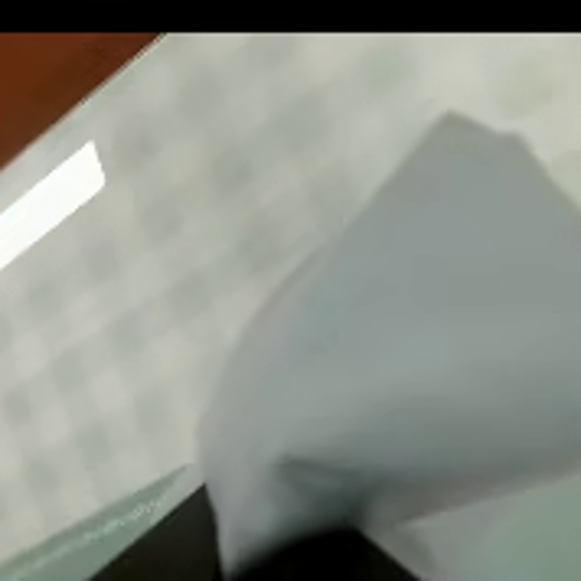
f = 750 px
Input: How far is the surface at (x=452, y=102) from me, looking through this camera?
Output: approx. 59.5 centimeters
Input: How far from the camera would you say the surface at (x=197, y=269) is?
Output: approx. 67.6 centimeters
Input: What's the camera's distance to the surface at (x=181, y=122)?
Output: approx. 70.1 centimeters
Input: What is the distance between the camera and the surface at (x=93, y=341)?
Output: approx. 71.7 centimeters
Input: So how far away from us is the surface at (x=112, y=83) in this picture?
Output: approx. 74.1 centimeters
Input: Would you say the surface at (x=86, y=230) sits under 35 centimeters away from the camera? Answer yes or no.
Output: no
